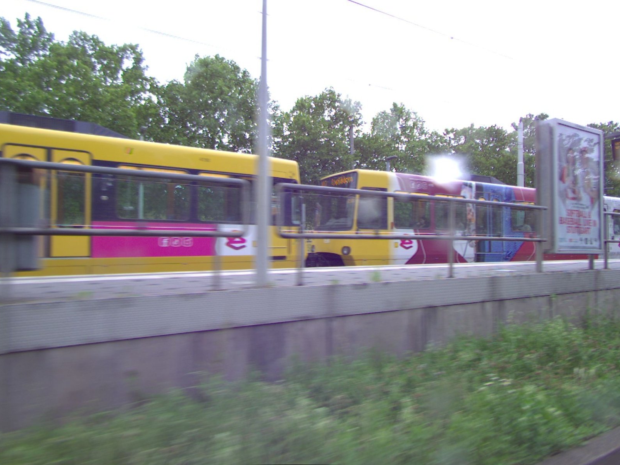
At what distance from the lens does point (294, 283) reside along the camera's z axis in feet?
11.1

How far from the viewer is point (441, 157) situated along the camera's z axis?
41.7 metres

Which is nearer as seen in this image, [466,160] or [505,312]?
[505,312]

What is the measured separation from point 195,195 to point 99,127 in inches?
92.3

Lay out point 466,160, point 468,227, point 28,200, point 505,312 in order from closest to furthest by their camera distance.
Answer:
1. point 28,200
2. point 505,312
3. point 468,227
4. point 466,160

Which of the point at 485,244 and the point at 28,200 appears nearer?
the point at 28,200

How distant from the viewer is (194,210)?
28.2ft

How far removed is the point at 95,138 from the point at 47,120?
1.05m

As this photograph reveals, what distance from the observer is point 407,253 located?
39.1ft

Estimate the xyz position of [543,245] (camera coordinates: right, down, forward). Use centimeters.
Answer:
(330, 17, 555)

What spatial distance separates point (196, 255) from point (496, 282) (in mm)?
6153

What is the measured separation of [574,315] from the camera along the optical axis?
564 cm

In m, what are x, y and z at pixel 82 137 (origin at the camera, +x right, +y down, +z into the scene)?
(-4.53, -1.82, 7.44)

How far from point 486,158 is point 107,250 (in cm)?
4190

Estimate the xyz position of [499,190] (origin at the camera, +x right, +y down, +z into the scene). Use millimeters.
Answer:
(6878, -1453, 14187)

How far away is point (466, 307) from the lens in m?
4.43

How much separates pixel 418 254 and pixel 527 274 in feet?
23.1

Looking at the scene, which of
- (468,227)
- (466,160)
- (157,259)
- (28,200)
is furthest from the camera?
(466,160)

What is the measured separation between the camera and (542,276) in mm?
5219

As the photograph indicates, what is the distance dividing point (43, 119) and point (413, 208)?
12284mm

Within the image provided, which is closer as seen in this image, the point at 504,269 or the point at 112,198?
the point at 504,269

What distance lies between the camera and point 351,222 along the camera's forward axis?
36.1 ft

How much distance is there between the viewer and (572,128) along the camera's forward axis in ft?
19.3
